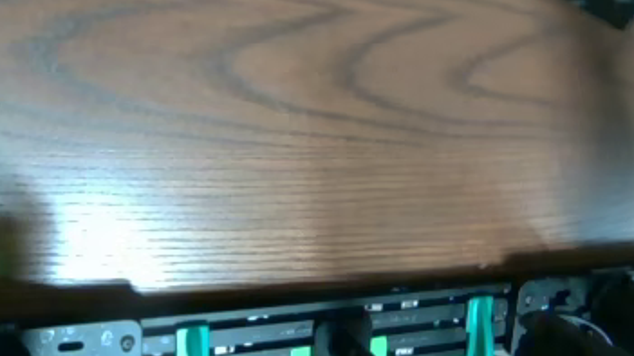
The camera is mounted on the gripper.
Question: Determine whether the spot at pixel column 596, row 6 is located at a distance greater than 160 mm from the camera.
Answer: Yes.

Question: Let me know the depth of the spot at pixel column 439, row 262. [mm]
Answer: 494 mm.

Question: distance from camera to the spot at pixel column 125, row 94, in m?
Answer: 0.360 m.

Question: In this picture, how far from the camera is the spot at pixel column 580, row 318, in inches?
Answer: 21.2 in.

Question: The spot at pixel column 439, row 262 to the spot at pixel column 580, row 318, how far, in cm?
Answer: 14.1 cm.

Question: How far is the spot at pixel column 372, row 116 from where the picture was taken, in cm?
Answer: 43.7 cm.

